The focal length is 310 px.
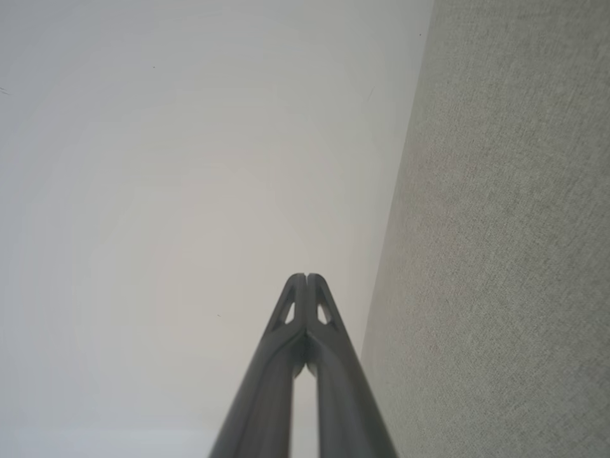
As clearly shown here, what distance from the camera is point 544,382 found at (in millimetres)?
156

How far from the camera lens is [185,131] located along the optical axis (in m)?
0.48

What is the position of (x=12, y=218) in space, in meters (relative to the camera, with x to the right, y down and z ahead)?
(-0.468, -0.017, 0.487)

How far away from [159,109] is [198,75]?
0.08 meters

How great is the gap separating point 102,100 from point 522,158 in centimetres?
51.3

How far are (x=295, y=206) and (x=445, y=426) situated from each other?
1.227ft

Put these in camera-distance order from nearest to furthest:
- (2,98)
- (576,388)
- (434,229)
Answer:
1. (576,388)
2. (434,229)
3. (2,98)

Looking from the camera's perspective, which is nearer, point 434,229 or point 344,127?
point 434,229

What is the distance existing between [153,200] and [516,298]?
0.50 metres

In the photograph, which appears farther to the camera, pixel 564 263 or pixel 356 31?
pixel 356 31

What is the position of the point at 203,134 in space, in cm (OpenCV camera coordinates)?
(-15.7, -14.5, 48.4)

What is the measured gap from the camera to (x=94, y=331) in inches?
23.53

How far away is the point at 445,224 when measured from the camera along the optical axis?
0.852ft

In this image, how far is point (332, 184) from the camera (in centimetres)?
53.4

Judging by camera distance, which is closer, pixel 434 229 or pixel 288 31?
pixel 434 229

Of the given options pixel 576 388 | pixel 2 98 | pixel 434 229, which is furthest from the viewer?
pixel 2 98

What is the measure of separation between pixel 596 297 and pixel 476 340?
0.10m

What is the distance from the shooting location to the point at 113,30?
1.357 ft

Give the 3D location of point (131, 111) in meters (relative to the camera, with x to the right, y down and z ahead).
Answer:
(-0.254, -0.172, 0.454)

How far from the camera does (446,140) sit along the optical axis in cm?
26.0

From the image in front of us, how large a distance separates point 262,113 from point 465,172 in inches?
13.33

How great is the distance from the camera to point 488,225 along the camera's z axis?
0.658 feet

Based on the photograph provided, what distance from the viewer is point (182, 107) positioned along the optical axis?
46.7 centimetres
